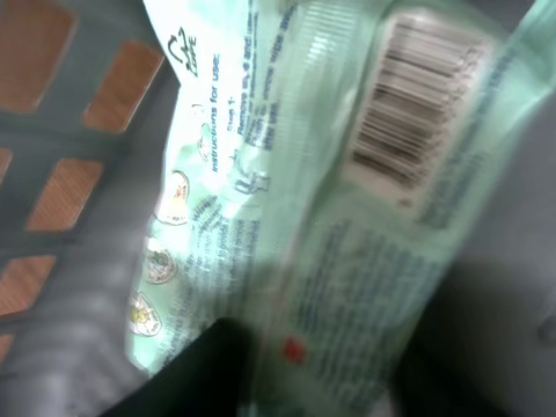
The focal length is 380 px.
Prompt: Do you know how wide the barcode is?
A: 2.7cm
B: 1.7cm
Response: B: 1.7cm

Prompt: What is the longest measurement of the barcode?
A: 4.6cm
B: 3.0cm
C: 7.1cm
Response: B: 3.0cm

